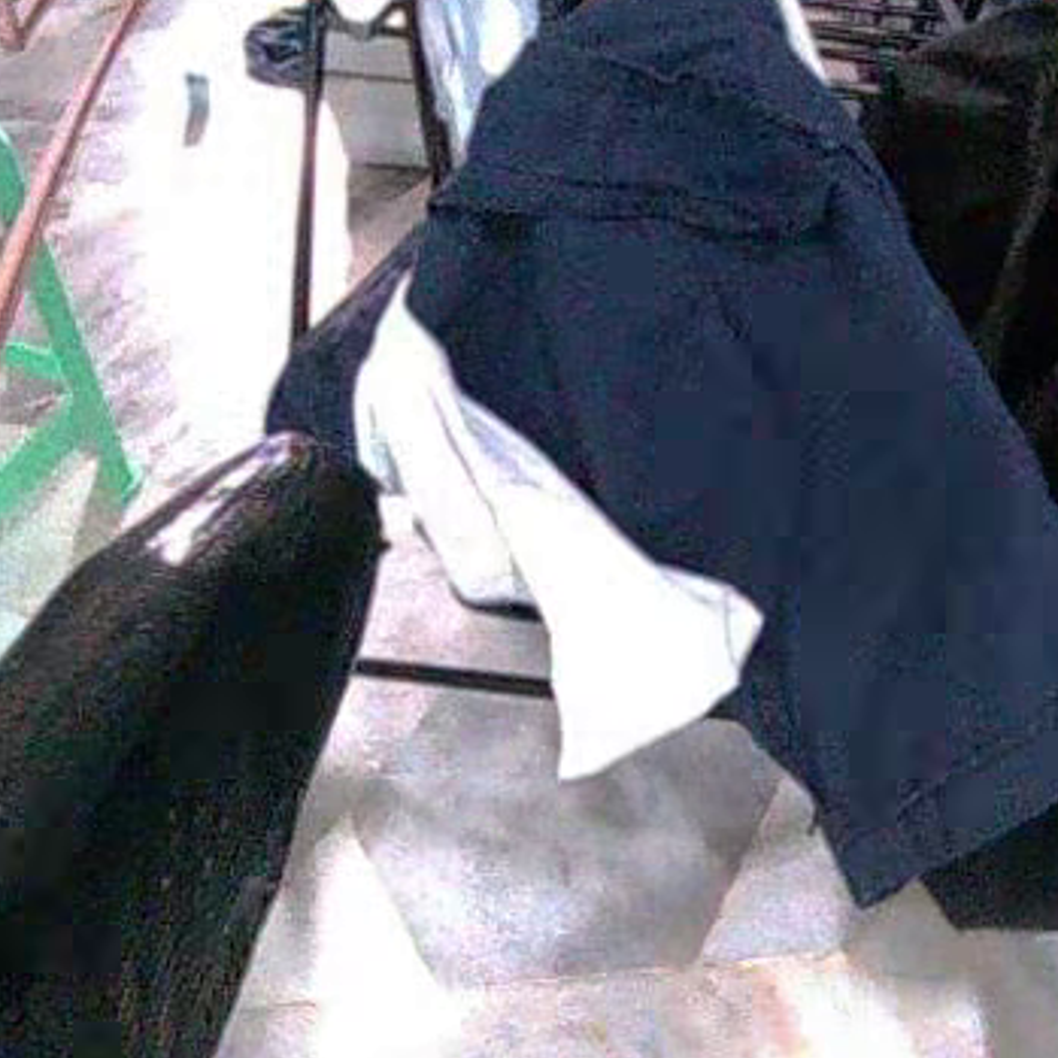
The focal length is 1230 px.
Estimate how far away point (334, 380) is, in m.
0.36
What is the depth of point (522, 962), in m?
0.84
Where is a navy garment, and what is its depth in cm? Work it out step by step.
Pixel: (671, 274)
Edge pixels: (534, 42), (997, 835)
Size in the image = √((997 − 534)² + (835 − 42)²) = 918 px
Actual size ≈ 24.5 cm
Distance from the camera = focal length × actual size ÷ size in the image = 1230 × 24.5 ÷ 918 = 32.8 cm
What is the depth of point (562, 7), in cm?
39.8
